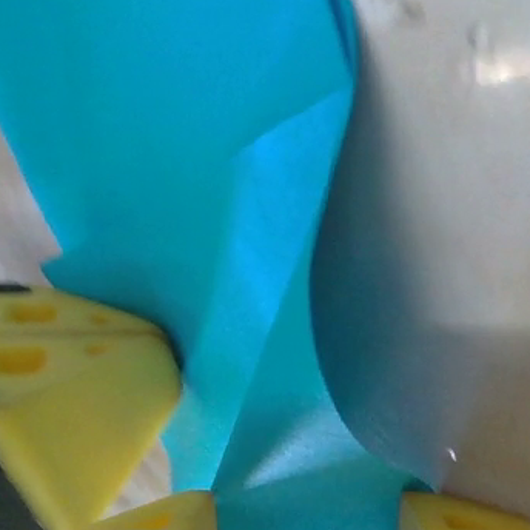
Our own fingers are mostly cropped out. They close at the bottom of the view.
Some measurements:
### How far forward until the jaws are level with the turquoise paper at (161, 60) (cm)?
3.2 centimeters from the fingertips.

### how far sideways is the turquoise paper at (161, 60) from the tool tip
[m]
Should be 0.023 meters left.

